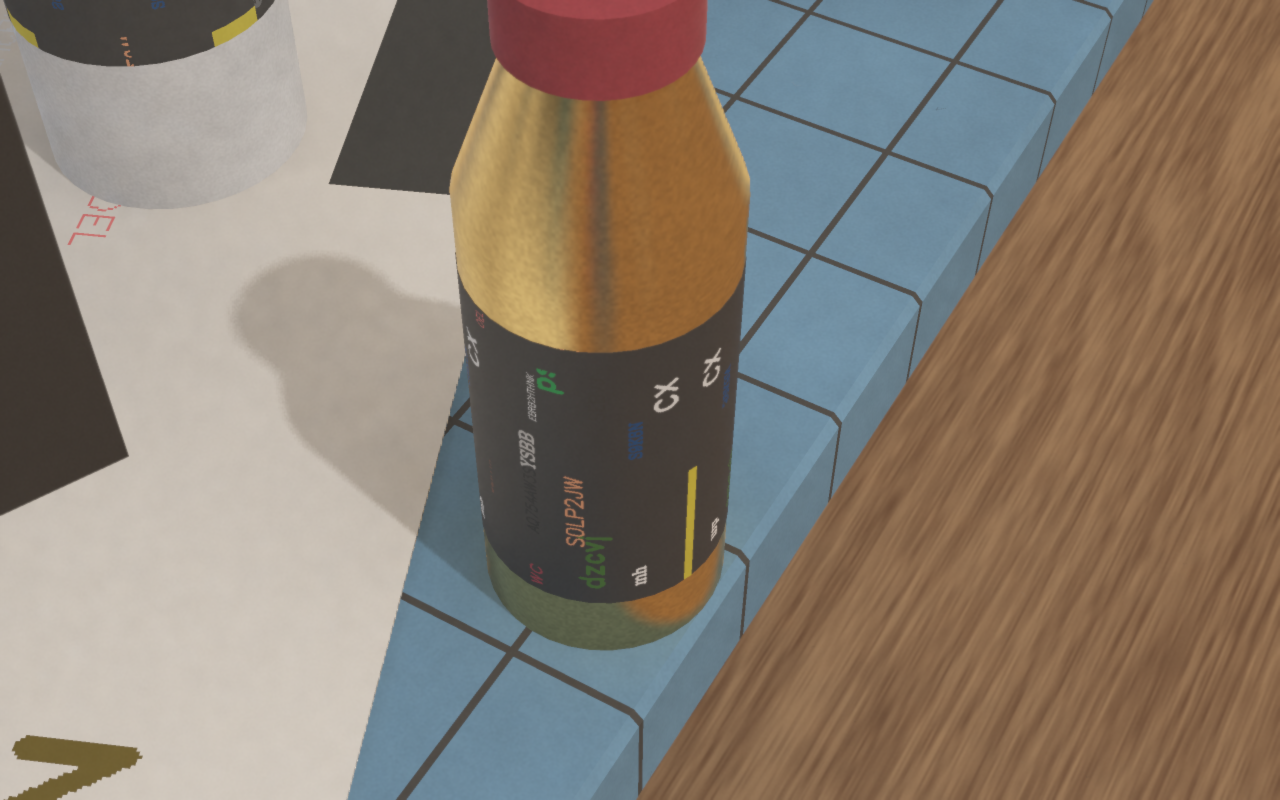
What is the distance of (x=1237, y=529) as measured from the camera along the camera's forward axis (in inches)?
50.02

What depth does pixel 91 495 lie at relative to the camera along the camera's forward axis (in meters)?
0.333

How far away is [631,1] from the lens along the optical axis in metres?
0.220

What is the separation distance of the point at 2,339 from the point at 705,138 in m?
0.111

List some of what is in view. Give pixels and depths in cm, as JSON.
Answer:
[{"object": "bottle", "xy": [601, 315], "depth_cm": 24.6}]

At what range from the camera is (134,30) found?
35.2 centimetres

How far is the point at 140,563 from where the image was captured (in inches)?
12.68

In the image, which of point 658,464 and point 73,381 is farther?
point 658,464

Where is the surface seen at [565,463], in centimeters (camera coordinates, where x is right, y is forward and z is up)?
(-1.2, 27.2, -1.0)

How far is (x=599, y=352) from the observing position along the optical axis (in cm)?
25.2

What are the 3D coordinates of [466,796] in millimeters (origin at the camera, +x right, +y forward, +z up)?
(-30, 291, -68)

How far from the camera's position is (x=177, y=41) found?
1.171ft

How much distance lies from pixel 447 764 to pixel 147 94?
162 millimetres

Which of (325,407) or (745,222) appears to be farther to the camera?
(325,407)

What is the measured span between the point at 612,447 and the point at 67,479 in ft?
0.350

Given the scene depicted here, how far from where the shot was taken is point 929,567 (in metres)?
1.245

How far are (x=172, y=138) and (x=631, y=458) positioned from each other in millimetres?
159

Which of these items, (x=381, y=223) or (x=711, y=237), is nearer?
(x=711, y=237)
